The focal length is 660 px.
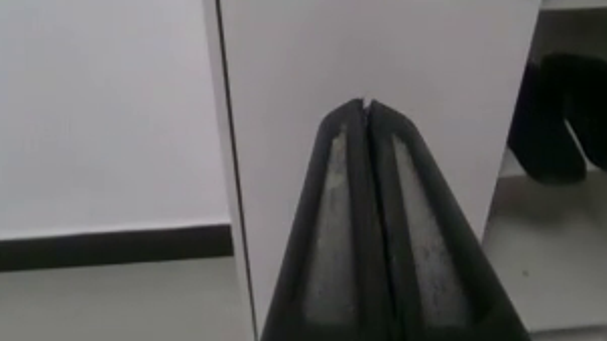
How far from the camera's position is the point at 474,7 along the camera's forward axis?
1.746 ft

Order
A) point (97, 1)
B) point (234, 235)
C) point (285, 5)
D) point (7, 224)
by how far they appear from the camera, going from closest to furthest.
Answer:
point (285, 5)
point (234, 235)
point (97, 1)
point (7, 224)

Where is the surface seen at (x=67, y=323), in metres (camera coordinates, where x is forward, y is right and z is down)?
(1.078, -0.379, 0.246)

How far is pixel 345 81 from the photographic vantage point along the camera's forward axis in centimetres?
56.6

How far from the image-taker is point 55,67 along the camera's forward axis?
2.908 feet

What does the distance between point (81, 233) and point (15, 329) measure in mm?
182

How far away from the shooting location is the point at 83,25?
0.85 metres

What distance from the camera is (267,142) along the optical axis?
0.60 metres

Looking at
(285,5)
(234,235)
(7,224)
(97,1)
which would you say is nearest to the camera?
(285,5)

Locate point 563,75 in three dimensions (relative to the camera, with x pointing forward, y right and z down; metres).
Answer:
(0.873, 0.346, -0.126)

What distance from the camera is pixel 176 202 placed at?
1082 millimetres

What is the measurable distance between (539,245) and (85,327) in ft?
2.37

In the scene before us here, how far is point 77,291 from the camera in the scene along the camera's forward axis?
1116 mm

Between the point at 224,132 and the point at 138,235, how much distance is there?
1.914 feet

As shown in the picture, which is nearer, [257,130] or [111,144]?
[257,130]

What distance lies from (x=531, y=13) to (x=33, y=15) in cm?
60.7

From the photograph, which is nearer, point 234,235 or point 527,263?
point 234,235

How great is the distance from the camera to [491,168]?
2.177ft

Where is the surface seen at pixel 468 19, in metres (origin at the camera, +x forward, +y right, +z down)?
(0.540, 0.136, -0.124)

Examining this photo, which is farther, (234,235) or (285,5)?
(234,235)

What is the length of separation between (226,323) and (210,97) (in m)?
0.38

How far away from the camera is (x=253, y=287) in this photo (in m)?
0.74

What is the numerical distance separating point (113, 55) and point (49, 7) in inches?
3.91
